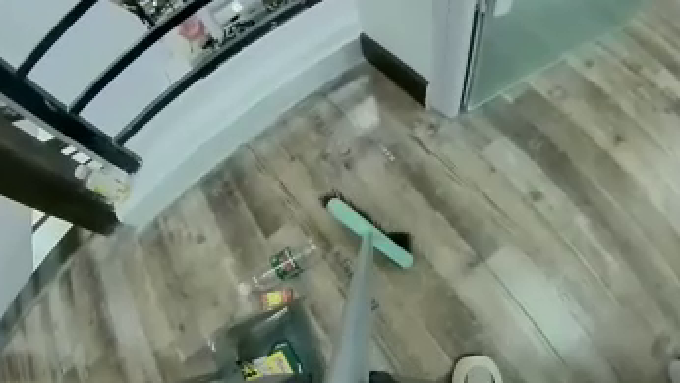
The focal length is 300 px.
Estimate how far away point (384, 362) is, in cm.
67.1
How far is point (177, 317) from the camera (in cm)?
82.8
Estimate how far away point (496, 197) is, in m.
0.731
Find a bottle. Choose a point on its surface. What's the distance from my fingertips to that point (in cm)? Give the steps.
Where the fingertips would meet: at (324, 371), depth ≈ 10.7 cm
Bottle: at (287, 262), depth ≈ 79.6 cm
Ahead = object depth - fingertip depth = 79.6 - 10.7 = 68.9 cm
Right of the fingertips ≈ -14.2 cm
Down from the fingertips ≈ 2.8 cm
Straight-line distance = sqrt(ahead^2 + right^2 + down^2) = sqrt(68.9^2 + (-14.2)^2 + 2.8^2) = 70.4 cm
